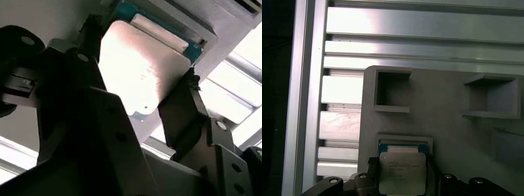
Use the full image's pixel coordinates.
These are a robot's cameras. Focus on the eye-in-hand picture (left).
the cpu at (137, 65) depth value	140 mm
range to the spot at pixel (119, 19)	129 mm
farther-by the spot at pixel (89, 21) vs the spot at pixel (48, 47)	22 mm
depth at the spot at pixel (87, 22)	136 mm
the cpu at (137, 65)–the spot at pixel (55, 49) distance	41 mm
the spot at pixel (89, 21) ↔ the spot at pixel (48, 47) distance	30 mm
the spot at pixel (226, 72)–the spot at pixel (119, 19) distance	84 mm
